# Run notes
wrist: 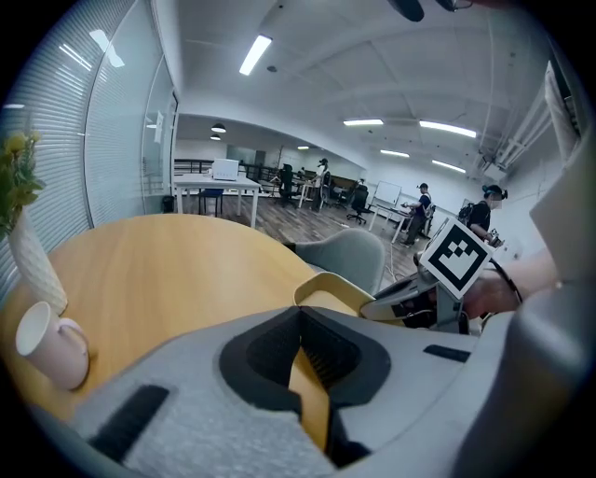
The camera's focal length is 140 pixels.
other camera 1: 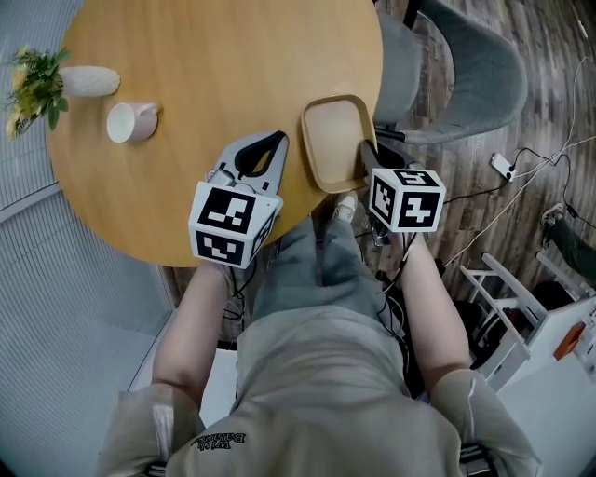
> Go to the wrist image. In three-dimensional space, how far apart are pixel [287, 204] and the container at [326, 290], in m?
4.16
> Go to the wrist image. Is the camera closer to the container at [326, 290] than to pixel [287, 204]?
yes
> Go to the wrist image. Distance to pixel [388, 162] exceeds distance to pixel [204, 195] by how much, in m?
3.07
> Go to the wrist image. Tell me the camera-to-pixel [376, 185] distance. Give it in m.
5.79
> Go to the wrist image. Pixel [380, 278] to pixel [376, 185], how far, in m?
6.73
